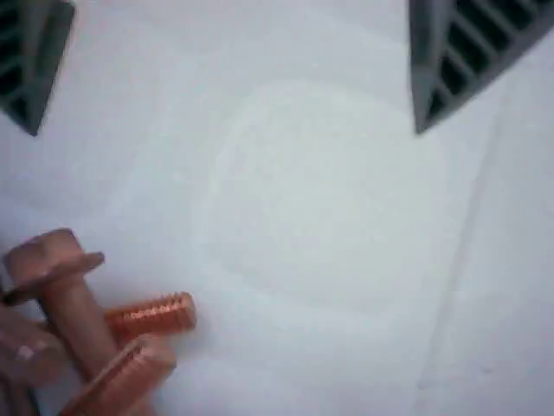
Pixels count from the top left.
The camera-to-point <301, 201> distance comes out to 20.3 cm.
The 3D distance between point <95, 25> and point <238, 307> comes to 15.8 cm.
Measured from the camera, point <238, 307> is 21.4 cm away.
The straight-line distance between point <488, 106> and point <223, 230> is 14.6 cm.
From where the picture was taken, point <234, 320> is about 21.5 cm away.
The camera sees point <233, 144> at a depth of 19.8 cm.
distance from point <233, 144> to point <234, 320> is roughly 9.5 cm
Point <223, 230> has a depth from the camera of 20.7 cm.
